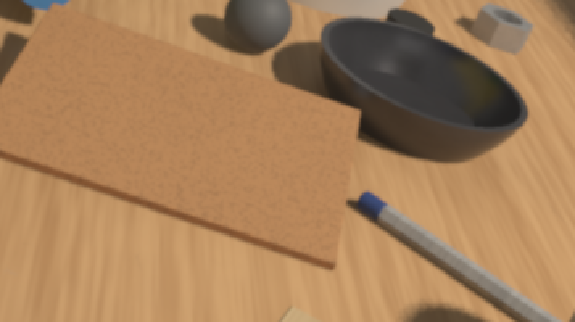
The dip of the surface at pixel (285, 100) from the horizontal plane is 13°.
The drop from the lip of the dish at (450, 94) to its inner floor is 27 mm.
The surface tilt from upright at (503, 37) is 0°.
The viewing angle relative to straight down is 62°.
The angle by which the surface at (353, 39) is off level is 66°.
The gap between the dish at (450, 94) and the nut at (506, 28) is 123 mm.
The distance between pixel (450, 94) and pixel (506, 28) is 143 mm.
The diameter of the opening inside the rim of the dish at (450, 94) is 119 mm.
